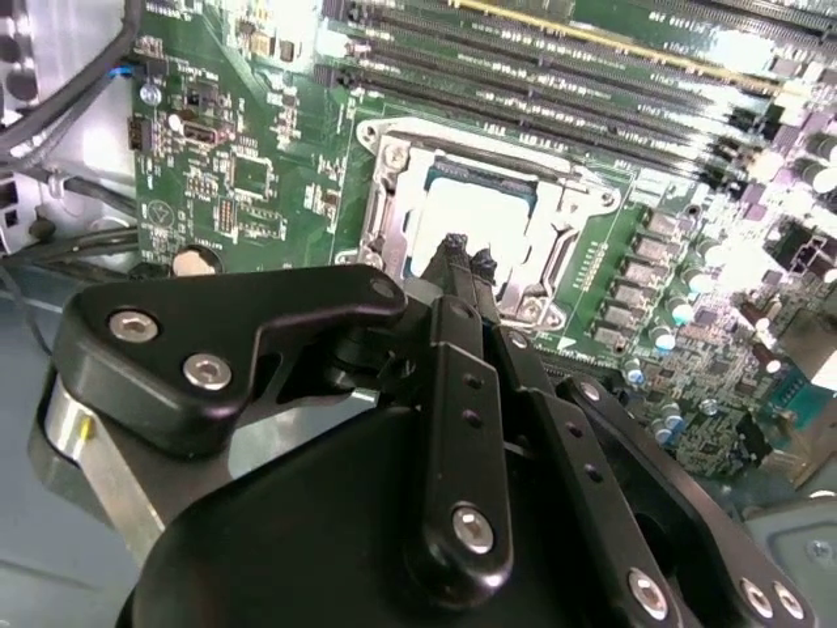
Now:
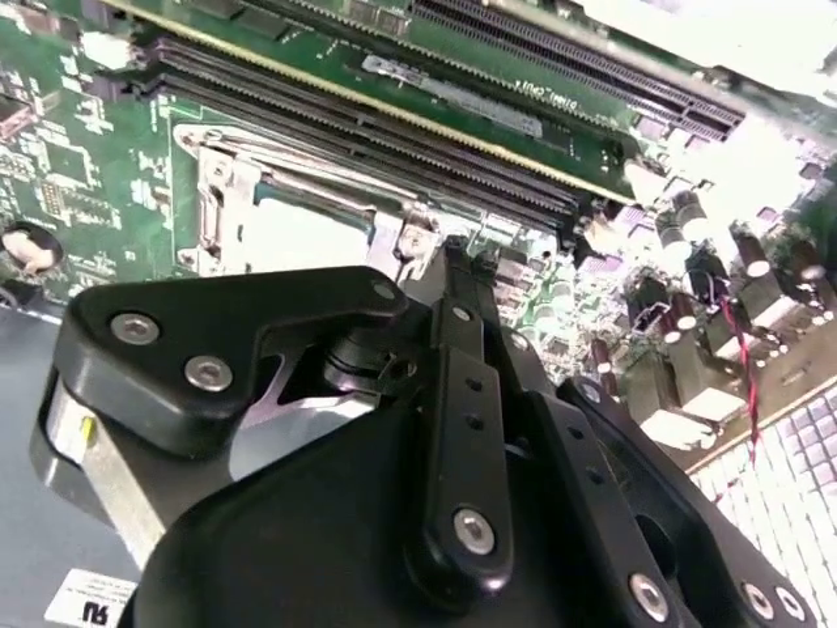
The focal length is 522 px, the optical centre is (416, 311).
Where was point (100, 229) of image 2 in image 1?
[264, 242]
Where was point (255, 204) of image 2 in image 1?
[426, 190]
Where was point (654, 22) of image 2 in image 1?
out of view
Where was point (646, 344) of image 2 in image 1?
[796, 302]
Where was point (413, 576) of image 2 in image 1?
on the gripper
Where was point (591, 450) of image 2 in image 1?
on the gripper
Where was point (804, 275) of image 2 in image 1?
out of view
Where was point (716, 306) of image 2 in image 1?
out of view
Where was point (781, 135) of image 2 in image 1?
out of view
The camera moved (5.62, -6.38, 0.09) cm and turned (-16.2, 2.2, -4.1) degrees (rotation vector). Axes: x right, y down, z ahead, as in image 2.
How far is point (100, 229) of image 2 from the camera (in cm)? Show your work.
In image 1: (264, 242)
Lens distortion: small
Without the rotation = (264, 242) rotated by (16.2, -2.2, 4.1) degrees = (239, 67)
Parallax in y = 67 - 229 = -162 px
Pixels from centre = 67 - 311 = -244 px
Depth = (focal length × move down - pixels from centre × move ahead) / parallax = (522 × (-6.38) - (-244) × 0.09) / (-162) = (-3330.36 - (-21.96)) / (-162) = -3308.4 / (-162) = 20.4 cm
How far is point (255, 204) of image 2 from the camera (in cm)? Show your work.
In image 1: (426, 190)
Lens distortion: small
Without the rotation = (426, 190) rotated by (16.2, -2.2, 4.1) degrees = (421, 19)
Parallax in y = 19 - 204 = -185 px
Pixels from centre = 19 - 311 = -292 px
Depth = (focal length × move down - pixels from centre × move ahead) / parallax = (522 × (-6.38) - (-292) × 0.09) / (-185) = (-3330.36 - (-26.28)) / (-185) = -3304.08 / (-185) = 17.9 cm
